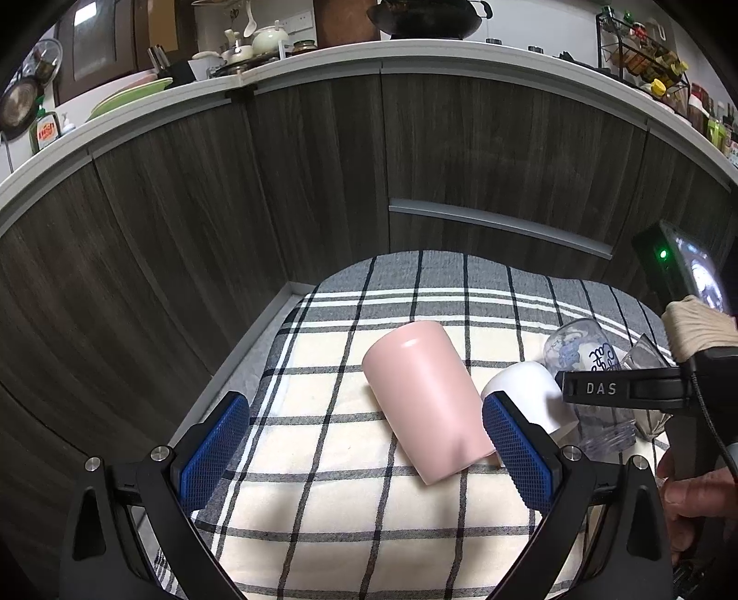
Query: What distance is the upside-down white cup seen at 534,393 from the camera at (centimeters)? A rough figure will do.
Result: I'd say 17 cm.
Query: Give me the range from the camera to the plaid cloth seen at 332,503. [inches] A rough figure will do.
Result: Approximately 7 in.
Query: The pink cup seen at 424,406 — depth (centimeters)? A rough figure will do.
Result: Maybe 17 cm.
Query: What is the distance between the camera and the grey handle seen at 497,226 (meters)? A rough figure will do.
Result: Depth: 0.59 m.
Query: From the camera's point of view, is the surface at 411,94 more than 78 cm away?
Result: no
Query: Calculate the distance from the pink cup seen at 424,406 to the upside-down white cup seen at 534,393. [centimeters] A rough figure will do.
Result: Around 8 cm.
